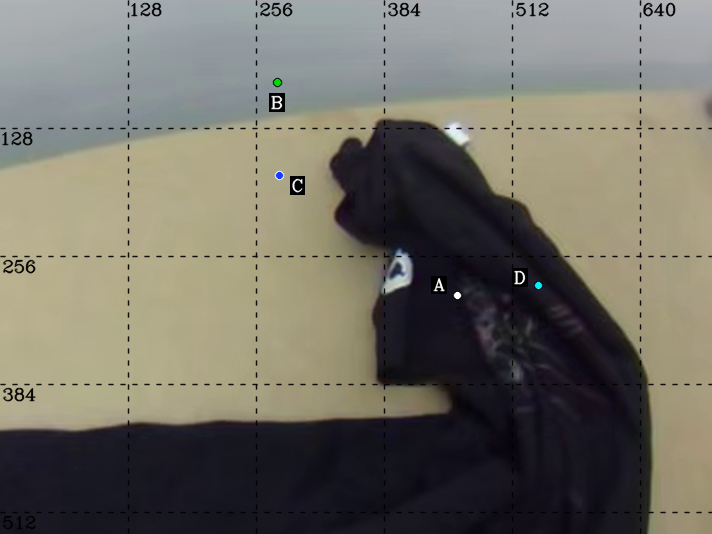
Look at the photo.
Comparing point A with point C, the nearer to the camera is point A.
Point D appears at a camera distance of 40 cm.
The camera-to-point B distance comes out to 64 cm.
